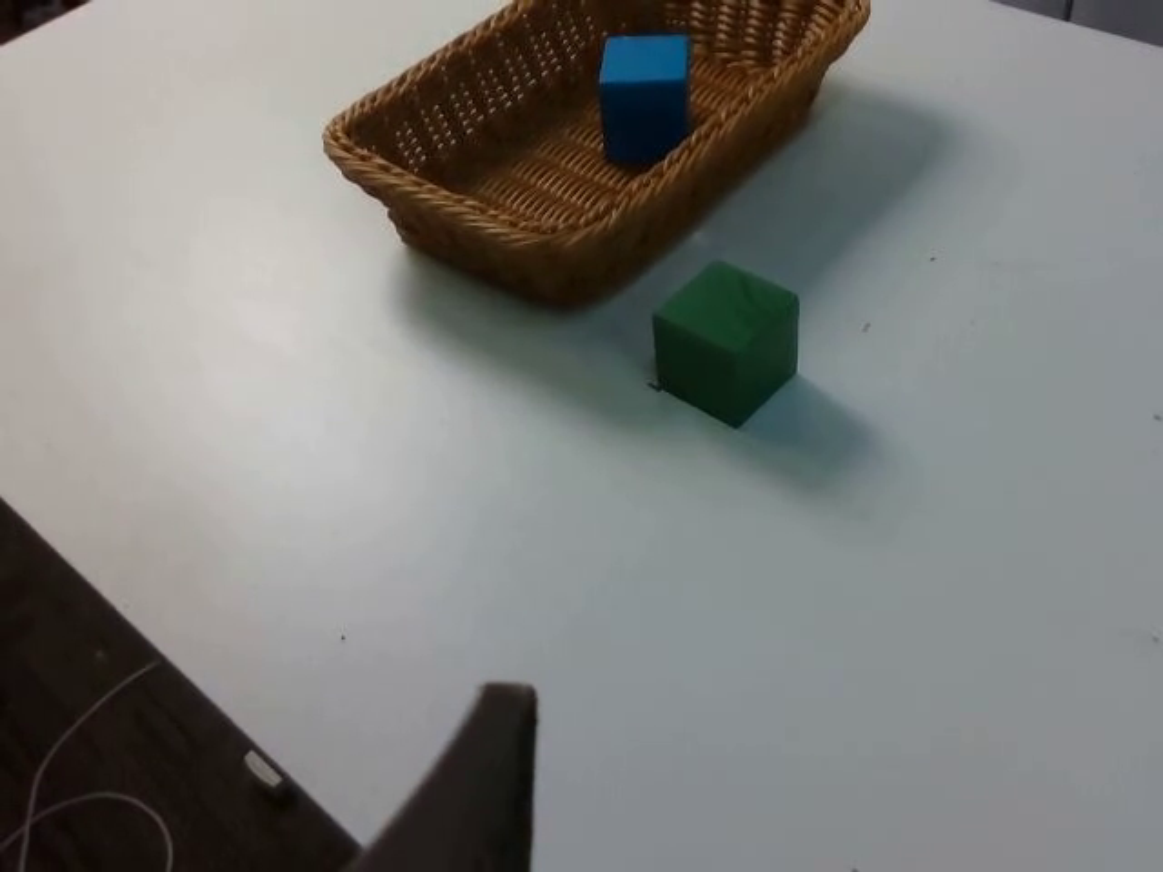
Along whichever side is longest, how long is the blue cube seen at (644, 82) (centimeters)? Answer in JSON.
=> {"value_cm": 7.2}
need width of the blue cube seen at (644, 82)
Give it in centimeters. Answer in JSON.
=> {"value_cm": 4.9}
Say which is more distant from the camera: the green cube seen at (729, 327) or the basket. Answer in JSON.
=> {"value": "basket"}
